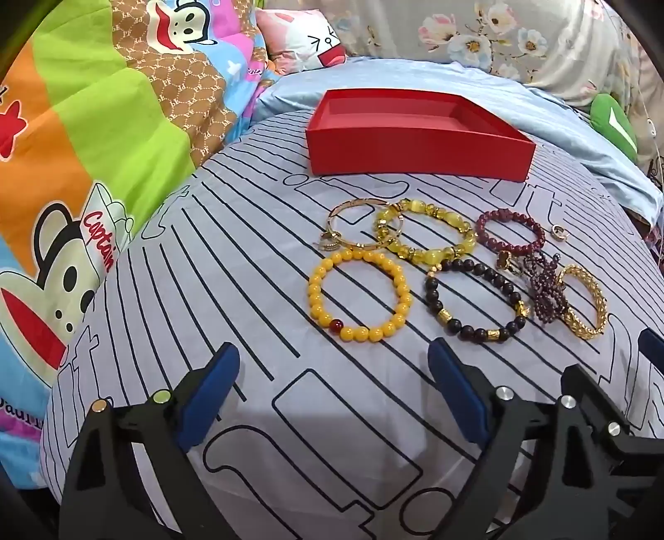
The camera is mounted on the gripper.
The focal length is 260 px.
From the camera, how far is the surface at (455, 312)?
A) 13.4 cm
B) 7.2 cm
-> A) 13.4 cm
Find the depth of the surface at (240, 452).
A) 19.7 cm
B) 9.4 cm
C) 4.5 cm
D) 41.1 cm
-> B) 9.4 cm
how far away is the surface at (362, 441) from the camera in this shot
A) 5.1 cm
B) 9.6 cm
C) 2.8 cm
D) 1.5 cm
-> B) 9.6 cm
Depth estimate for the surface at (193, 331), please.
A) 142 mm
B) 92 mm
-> A) 142 mm
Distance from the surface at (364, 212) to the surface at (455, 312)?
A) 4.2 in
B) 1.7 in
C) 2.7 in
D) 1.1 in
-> A) 4.2 in
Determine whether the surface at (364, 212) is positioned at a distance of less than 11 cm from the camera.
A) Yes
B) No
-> B) No
